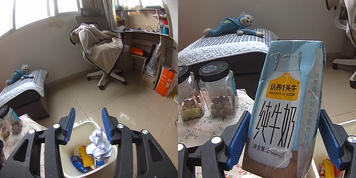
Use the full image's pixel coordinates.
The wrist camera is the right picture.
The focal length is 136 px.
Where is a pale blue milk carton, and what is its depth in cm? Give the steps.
Pixel: (287, 105)
Edges: (253, 105), (319, 116)
Size in pixels = √((319 − 253)² + (116 − 105)²) = 67 px
Actual size ≈ 5.1 cm
Distance from the camera = focal length × actual size ÷ size in pixels = 136 × 5.1 ÷ 67 = 10.4 cm
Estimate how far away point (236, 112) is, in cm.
41.4
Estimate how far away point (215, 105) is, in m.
0.368
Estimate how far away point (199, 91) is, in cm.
39.9
